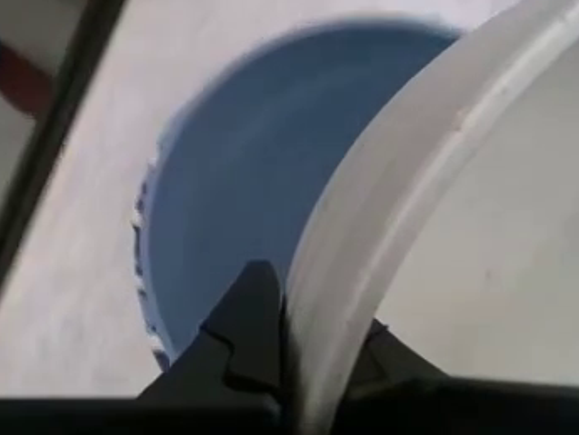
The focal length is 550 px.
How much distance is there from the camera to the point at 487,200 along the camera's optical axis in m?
0.12

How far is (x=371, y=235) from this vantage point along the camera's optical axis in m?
0.07

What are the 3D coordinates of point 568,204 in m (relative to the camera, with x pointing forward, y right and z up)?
(0.130, 0.061, 0.003)

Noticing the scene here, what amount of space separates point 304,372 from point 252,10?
0.26 metres

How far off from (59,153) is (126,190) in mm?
44

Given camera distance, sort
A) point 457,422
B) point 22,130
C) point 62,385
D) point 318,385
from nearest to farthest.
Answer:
point 457,422
point 318,385
point 62,385
point 22,130

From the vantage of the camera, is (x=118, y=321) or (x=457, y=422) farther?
(x=118, y=321)

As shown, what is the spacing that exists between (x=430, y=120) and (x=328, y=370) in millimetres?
34

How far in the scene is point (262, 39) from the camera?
0.957 ft

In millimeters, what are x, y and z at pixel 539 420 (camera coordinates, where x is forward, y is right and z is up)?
(37, 16, -13)

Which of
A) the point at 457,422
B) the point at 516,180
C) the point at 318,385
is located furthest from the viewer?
the point at 516,180

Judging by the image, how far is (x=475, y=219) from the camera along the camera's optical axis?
0.410 feet

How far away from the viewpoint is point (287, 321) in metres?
0.08

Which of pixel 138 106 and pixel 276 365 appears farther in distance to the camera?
pixel 138 106

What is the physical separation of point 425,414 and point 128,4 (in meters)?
0.30

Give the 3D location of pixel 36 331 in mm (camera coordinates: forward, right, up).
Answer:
(282, -140, -63)

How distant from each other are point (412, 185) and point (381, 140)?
0.03m

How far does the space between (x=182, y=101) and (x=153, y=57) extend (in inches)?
1.19

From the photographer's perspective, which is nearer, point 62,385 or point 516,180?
point 516,180

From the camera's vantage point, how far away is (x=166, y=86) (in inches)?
11.34

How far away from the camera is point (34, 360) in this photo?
0.925 feet

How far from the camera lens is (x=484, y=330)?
0.14 m

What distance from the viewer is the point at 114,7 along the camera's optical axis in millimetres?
289
